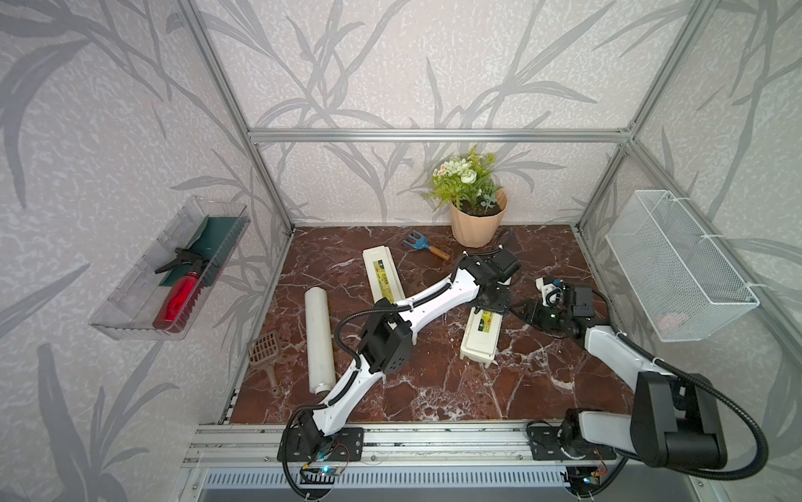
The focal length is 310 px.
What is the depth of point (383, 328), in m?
0.605
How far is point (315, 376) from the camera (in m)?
0.814
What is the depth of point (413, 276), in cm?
107.6
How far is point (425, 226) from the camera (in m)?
1.229
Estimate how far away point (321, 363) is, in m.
0.837
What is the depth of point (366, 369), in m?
0.594
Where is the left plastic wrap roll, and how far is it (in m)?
(319, 338), 0.883 m
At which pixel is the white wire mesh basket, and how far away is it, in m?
(669, 287), 0.870 m
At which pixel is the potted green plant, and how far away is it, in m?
(478, 211), 1.111 m
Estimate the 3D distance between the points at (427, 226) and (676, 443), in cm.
94.4
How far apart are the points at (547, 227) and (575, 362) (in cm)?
54.1
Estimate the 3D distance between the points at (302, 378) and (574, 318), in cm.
72.3
